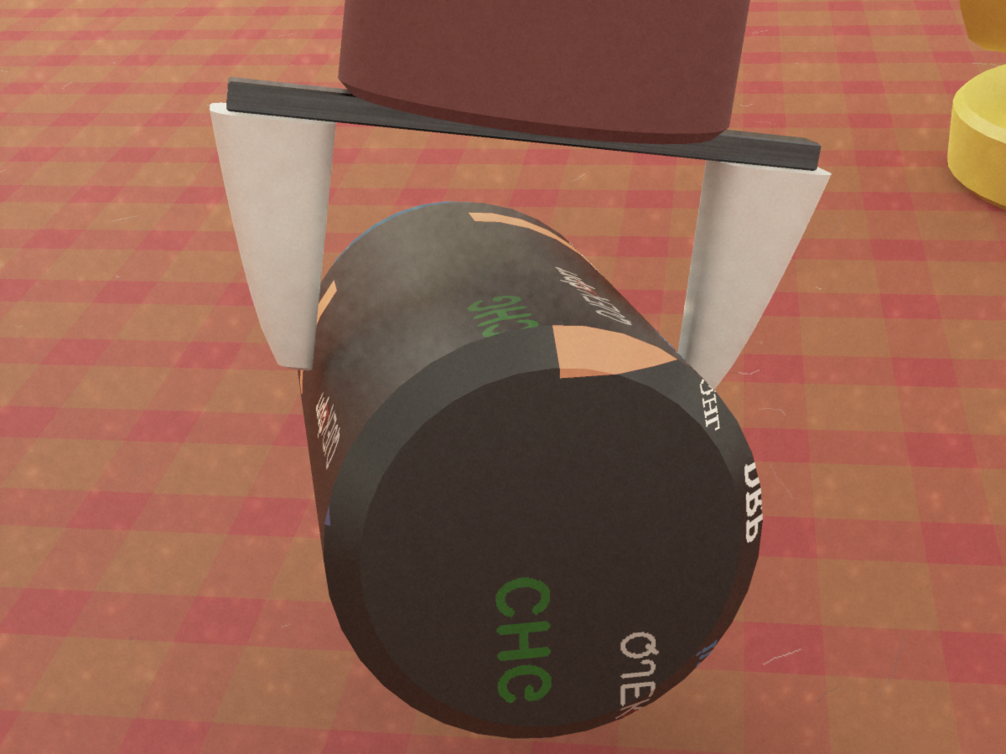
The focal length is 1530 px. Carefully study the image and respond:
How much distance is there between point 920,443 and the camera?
1.629ft

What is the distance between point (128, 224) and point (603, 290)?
42.6cm

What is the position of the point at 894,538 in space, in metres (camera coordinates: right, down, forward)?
(0.115, 0.047, 0.451)

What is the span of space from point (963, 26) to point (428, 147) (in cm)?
34.6

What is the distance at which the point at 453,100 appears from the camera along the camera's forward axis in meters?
0.283

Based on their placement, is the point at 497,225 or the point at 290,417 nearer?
the point at 497,225

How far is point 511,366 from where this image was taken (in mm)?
263

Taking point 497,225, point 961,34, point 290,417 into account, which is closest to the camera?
point 497,225

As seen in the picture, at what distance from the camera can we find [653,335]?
287 millimetres

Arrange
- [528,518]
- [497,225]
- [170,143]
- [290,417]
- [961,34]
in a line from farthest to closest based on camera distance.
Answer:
[961,34], [170,143], [290,417], [497,225], [528,518]

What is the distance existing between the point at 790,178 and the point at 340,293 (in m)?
0.103

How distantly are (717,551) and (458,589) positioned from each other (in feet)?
0.156

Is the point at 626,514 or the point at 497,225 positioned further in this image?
the point at 497,225

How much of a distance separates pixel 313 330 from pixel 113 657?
5.75 inches

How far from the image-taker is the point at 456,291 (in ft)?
0.978

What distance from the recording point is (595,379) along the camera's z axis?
0.870 feet

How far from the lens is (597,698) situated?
28.4cm

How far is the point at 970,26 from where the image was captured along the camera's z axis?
2.154 ft

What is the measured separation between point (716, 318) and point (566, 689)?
0.309 ft

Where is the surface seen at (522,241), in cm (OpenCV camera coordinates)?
(0.4, -3.0, 33.6)

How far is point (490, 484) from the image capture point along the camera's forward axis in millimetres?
268

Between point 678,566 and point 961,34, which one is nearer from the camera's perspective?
point 678,566

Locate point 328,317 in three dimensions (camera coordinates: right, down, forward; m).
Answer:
(-0.039, -0.013, 0.345)
